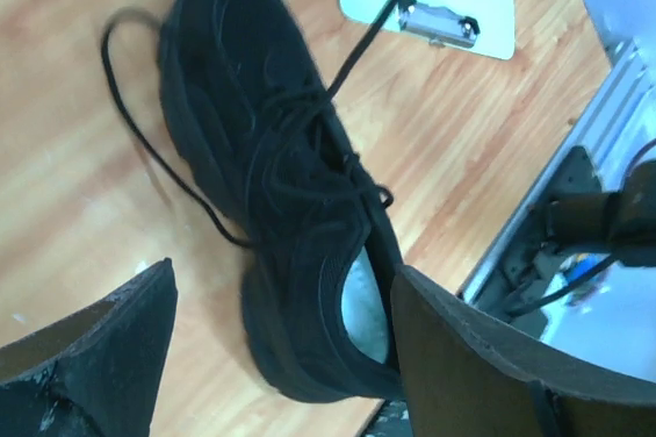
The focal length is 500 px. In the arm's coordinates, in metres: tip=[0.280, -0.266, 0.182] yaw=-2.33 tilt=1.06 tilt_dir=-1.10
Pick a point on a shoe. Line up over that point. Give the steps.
Shoe: at (252, 122)
Spot straight below the gripper: (131, 258)
Gap right in the image ~ 0.044 m
Gap up in the image ~ 0.074 m
Image right, in the arm's axes = (cos(yaw), sin(yaw)) = (cos(-2.33), sin(-2.33)) = (-0.688, -0.725)
Image up, in the arm's axes = (-sin(yaw), cos(yaw)) = (0.725, -0.688)
Move = gap right * image right + gap up * image up = 0.044 * (-0.688, -0.725) + 0.074 * (0.725, -0.688) = (0.023, -0.083) m
Goal = tip + move = (0.280, -0.266) + (0.023, -0.083) = (0.303, -0.349) m
Length of the move = sqrt(0.023**2 + (-0.083)**2) = 0.086 m
Lined up before the move (within 0.02 m)? 0.086 >= 0.02, so no
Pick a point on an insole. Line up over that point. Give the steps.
Insole: at (362, 307)
Spot straight below the gripper: (131, 258)
Gap right in the image ~ 0.120 m
Gap up in the image ~ -0.027 m
Image right, in the arm's axes = (cos(yaw), sin(yaw)) = (cos(-2.33), sin(-2.33)) = (-0.688, -0.725)
Image up, in the arm's axes = (-sin(yaw), cos(yaw)) = (0.725, -0.688)
Move = gap right * image right + gap up * image up = 0.120 * (-0.688, -0.725) + (-0.027) * (0.725, -0.688) = (-0.102, -0.068) m
Goal = tip + move = (0.280, -0.266) + (-0.102, -0.068) = (0.178, -0.334) m
Length of the move = sqrt((-0.102)**2 + (-0.068)**2) = 0.123 m
Lined up before the move (within 0.02 m)? 0.123 >= 0.02, so no
